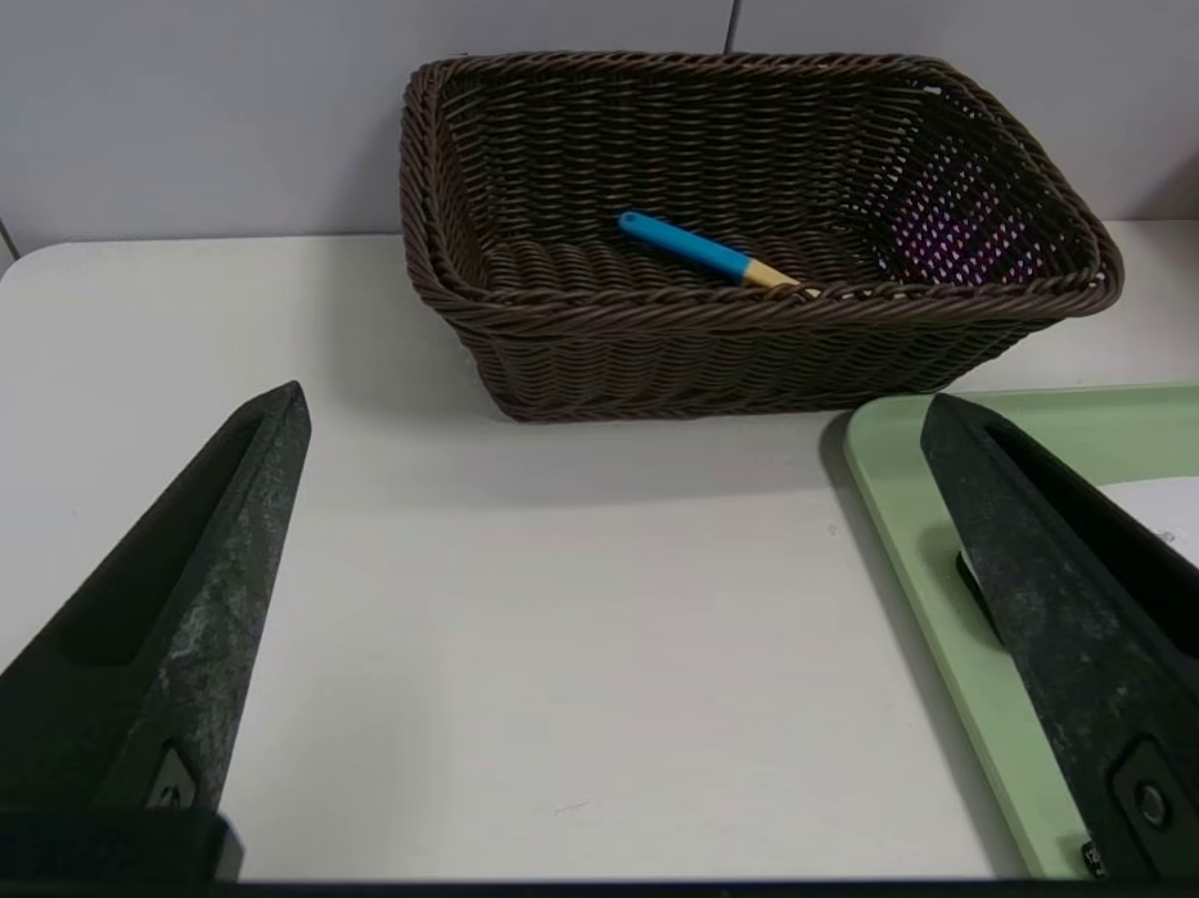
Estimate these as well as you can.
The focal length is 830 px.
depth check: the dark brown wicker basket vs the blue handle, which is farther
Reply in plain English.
The blue handle is the farther one.
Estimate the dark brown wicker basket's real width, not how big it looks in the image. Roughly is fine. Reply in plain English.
Close to 19 cm.
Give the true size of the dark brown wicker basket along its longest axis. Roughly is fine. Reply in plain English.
It measures roughly 30 cm.
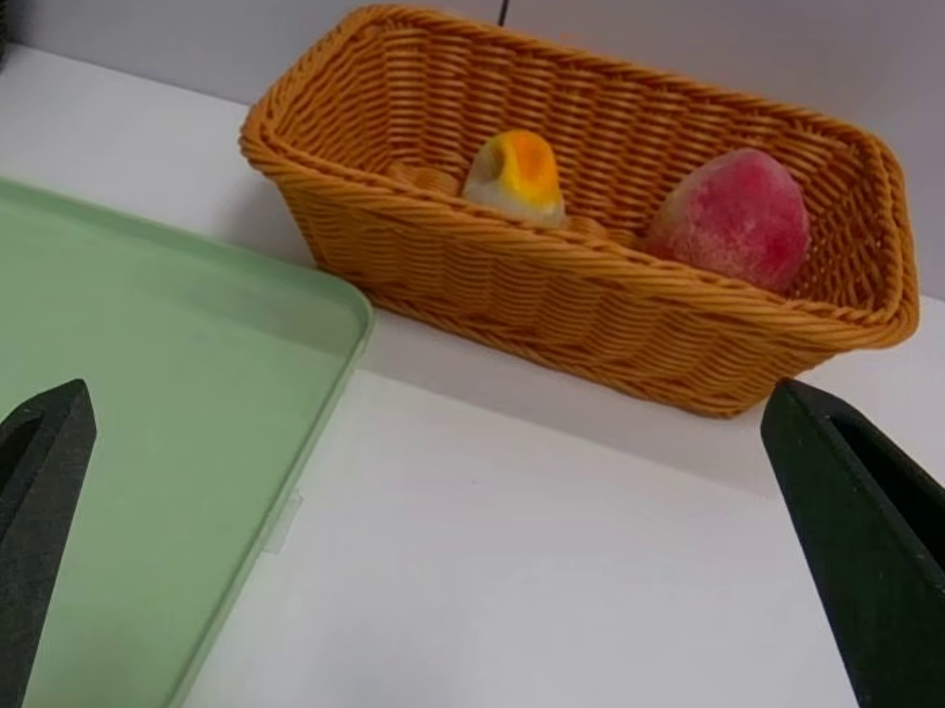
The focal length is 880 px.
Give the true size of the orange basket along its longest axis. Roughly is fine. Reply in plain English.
It measures roughly 29 cm.
